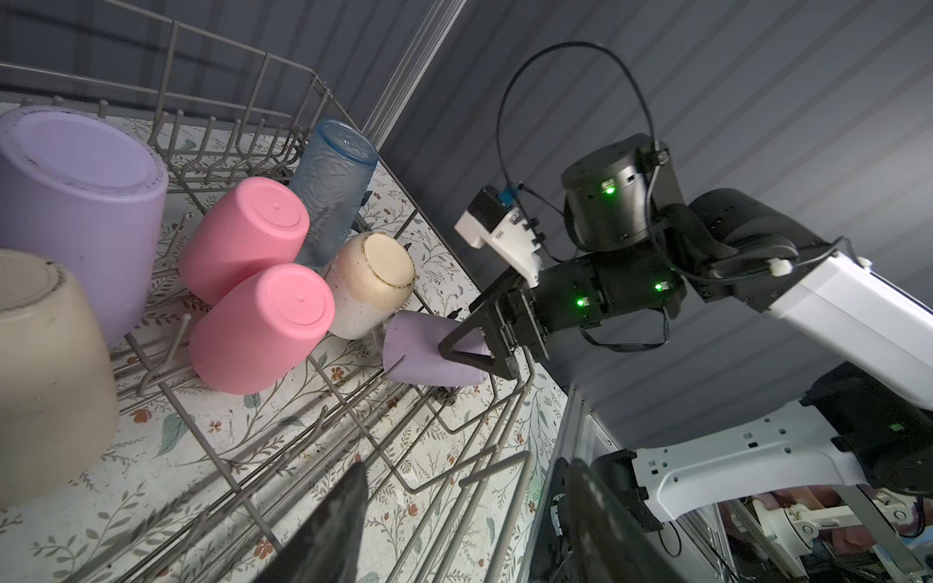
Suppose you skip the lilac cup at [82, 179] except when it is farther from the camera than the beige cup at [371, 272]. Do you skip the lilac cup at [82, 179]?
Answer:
Yes.
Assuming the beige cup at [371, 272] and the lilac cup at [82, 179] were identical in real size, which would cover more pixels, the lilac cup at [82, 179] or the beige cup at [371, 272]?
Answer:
The lilac cup.
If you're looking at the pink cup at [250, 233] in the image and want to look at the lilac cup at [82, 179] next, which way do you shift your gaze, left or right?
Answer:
Left.
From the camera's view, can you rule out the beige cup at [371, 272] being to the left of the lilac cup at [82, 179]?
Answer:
Yes.
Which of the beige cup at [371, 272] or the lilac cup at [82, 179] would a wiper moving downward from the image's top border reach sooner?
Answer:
The lilac cup.
